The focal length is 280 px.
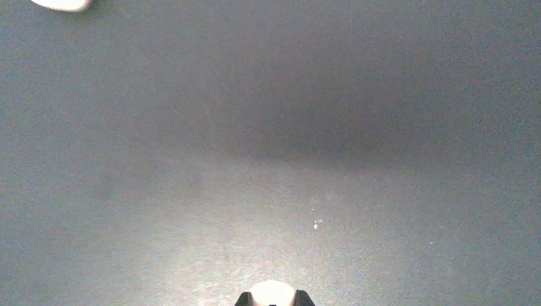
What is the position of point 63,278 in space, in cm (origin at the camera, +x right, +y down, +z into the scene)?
(-15.6, 9.6, 20.9)

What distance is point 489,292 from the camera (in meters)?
0.192

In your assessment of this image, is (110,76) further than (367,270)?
Yes

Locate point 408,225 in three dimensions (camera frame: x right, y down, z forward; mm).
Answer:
(102, 51, 198)

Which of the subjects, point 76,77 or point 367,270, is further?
point 76,77

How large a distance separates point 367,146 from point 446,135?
0.058 metres

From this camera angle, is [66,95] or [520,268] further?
[66,95]

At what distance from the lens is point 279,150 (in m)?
0.206

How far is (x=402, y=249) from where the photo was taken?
0.645ft

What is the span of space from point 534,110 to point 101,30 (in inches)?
13.19

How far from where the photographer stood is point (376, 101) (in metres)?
0.205

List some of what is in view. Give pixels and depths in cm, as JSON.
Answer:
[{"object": "small rounded white earbud", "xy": [273, 294], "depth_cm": 9.9}]

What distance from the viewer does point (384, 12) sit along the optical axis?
209mm

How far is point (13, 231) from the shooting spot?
0.214 meters

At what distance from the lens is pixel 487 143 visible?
0.651 ft

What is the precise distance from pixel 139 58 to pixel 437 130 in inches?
9.21

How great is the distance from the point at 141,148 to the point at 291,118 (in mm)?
118

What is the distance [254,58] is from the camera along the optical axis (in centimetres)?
21.2
